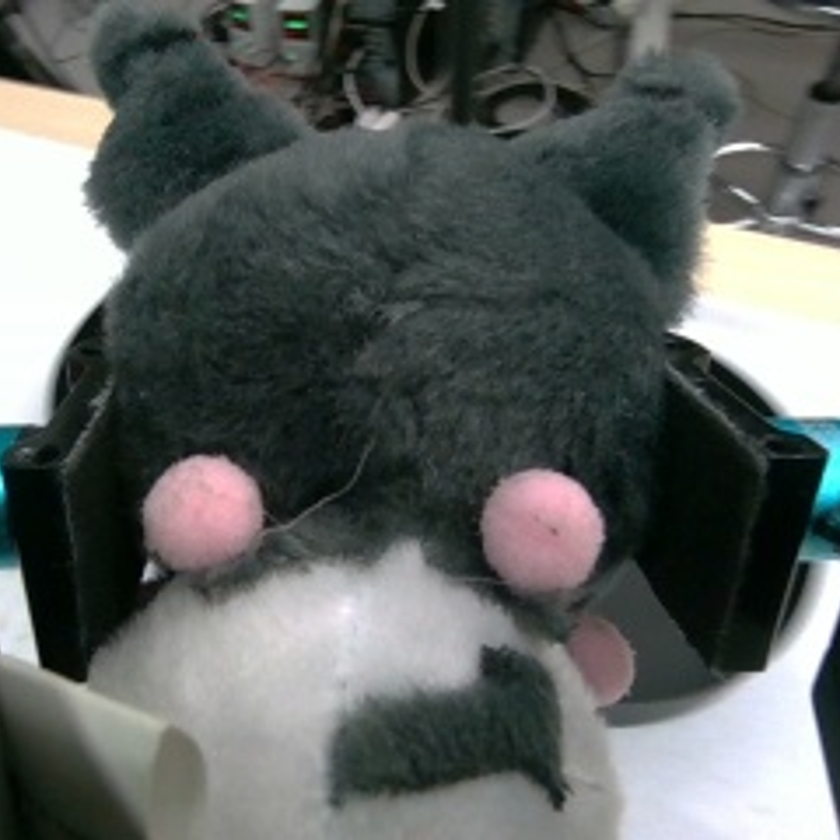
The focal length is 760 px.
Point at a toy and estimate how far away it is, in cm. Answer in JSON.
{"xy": [397, 299], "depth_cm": 7.9}
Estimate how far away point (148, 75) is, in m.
0.10
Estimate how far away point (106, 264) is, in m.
0.41
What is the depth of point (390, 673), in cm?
6.7
